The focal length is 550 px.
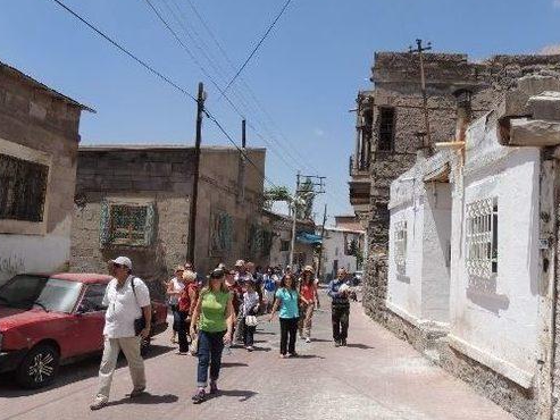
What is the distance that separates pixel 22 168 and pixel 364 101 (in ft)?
47.9

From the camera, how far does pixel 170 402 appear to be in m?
6.45

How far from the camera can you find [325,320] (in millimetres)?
17003

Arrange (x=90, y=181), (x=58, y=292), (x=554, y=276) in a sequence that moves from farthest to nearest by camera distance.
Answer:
(x=90, y=181)
(x=58, y=292)
(x=554, y=276)

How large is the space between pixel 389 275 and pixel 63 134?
887 cm

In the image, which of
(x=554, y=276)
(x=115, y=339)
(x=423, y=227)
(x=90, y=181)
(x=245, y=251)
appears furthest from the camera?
(x=245, y=251)

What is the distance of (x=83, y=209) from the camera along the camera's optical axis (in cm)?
1753

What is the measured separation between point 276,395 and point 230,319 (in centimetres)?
111

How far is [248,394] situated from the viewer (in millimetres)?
6863

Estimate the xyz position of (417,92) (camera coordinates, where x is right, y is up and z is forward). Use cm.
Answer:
(502, 429, 2017)

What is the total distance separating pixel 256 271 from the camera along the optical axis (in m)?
18.6

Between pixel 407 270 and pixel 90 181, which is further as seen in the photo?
pixel 90 181

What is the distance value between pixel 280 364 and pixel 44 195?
18.6ft

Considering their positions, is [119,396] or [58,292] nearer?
[119,396]

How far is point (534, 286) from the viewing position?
5762mm

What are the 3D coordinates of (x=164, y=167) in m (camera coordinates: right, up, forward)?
(-3.52, 1.29, 17.07)

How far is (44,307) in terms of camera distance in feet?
25.9

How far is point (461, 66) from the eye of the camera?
65.4 feet

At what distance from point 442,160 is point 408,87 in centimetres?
1110

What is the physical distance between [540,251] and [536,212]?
1.34 ft

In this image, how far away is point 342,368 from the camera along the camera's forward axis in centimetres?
877

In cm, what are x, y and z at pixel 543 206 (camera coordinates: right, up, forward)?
(271, 4, 561)
